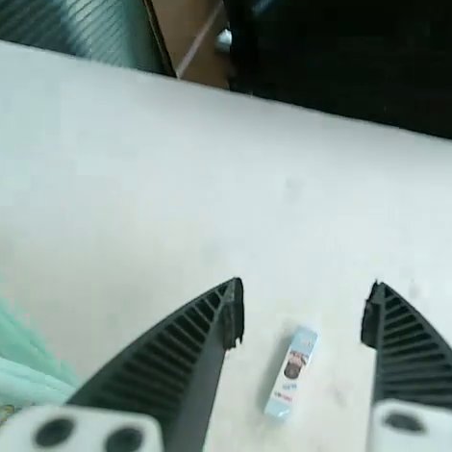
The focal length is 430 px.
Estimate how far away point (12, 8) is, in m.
0.842
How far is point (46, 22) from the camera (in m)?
0.927
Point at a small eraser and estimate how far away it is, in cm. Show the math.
Position in the image: (293, 367)
Edges: (274, 416), (309, 329)
Size in pixels = √((309 - 274)² + (416 - 329)²) = 94 px
Actual size ≈ 6.1 cm
Distance = focal length × actual size / size in pixels = 430 × 6.1 / 94 = 27.9 cm
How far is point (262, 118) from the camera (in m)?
0.451
